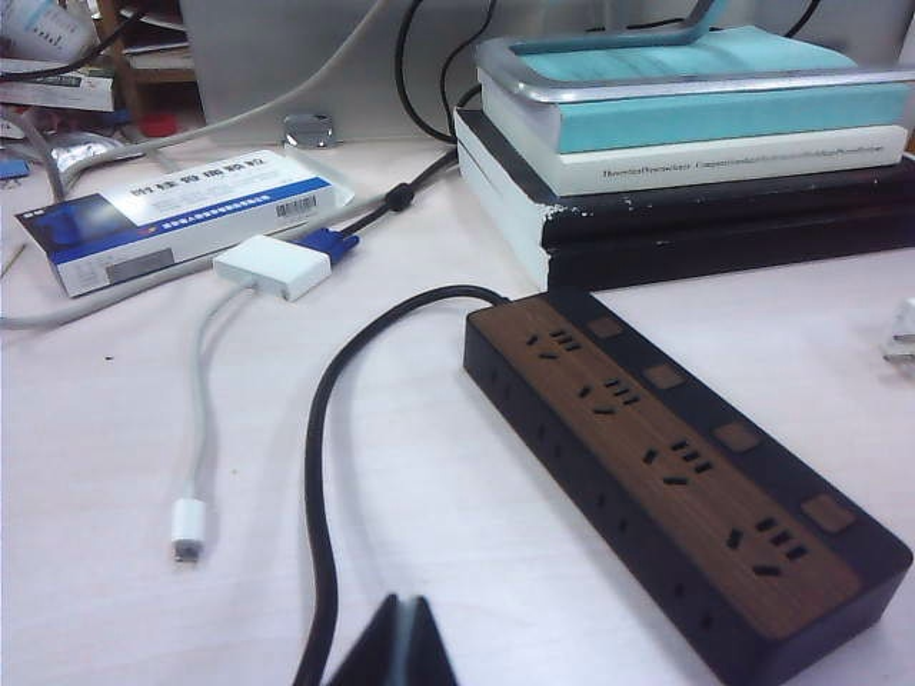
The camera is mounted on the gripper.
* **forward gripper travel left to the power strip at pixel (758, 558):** 86 millimetres
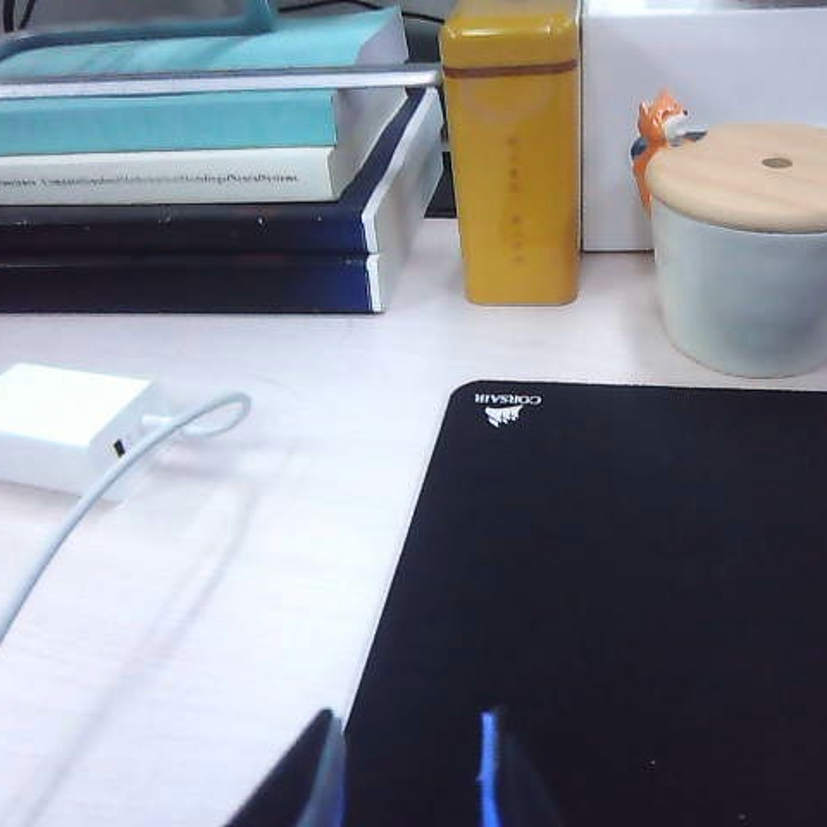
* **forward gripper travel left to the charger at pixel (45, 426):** 183 millimetres
